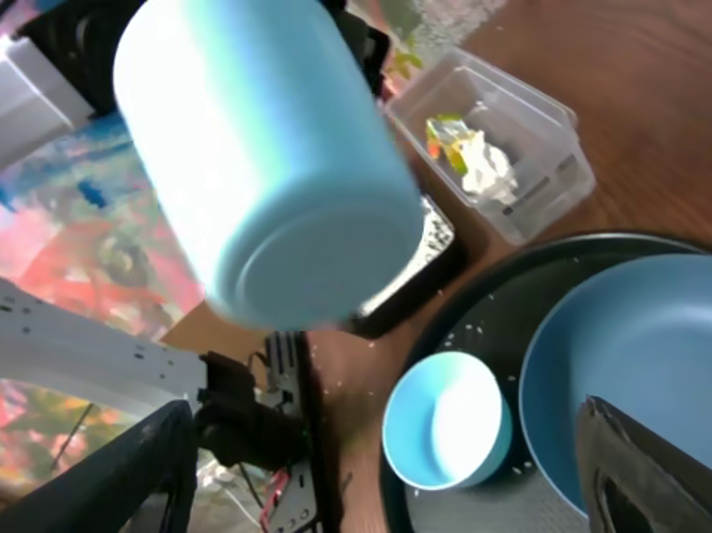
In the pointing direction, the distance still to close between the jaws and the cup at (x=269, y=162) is 4 centimeters.
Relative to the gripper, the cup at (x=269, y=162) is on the left.
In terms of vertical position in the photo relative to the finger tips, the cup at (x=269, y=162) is further up.
